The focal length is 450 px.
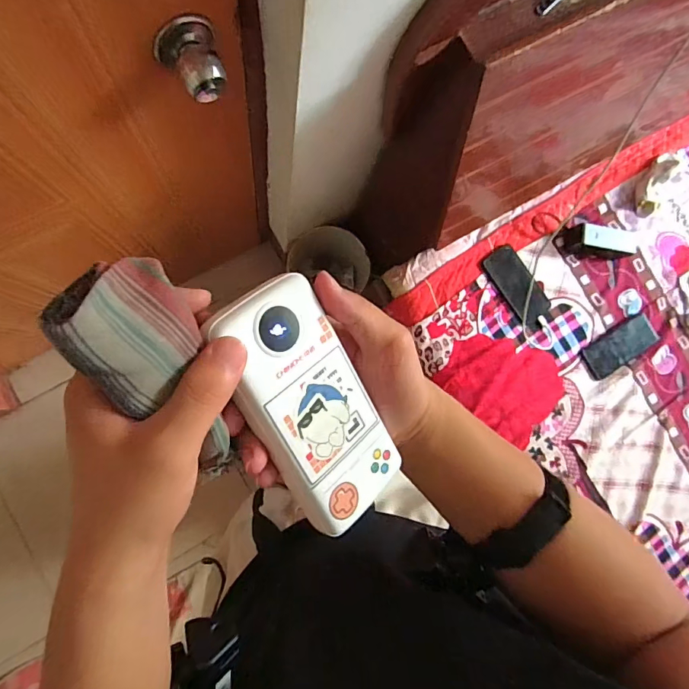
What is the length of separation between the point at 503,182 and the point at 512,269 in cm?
18.4

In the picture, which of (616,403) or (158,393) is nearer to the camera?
(158,393)

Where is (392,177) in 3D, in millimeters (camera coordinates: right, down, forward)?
(108, -385, 1020)

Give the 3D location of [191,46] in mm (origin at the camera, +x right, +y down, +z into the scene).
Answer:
(-171, -333, 476)

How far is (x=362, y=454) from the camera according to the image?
26.2 centimetres

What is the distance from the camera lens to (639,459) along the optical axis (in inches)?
38.74

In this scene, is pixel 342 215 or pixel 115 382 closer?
pixel 115 382

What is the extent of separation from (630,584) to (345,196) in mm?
903

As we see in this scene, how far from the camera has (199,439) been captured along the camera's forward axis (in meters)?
0.201

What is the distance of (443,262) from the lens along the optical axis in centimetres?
91.4

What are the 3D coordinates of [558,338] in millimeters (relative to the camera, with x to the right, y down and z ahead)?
(448, -15, 972)

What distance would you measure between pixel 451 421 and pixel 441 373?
0.644 m

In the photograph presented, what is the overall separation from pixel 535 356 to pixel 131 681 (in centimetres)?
89.9

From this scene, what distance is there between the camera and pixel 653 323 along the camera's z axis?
1.007 m

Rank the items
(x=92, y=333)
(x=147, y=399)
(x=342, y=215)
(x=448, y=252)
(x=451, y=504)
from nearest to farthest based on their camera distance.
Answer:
(x=92, y=333)
(x=147, y=399)
(x=451, y=504)
(x=448, y=252)
(x=342, y=215)

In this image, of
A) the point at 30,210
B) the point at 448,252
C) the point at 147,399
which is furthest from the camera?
the point at 448,252

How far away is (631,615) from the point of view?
0.973ft

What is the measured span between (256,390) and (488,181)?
0.870 meters

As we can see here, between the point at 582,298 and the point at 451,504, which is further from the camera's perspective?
the point at 582,298

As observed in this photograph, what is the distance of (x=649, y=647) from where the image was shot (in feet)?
0.956

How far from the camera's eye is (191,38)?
0.476m

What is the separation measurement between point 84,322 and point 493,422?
87.8 centimetres

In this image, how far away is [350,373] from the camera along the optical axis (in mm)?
257
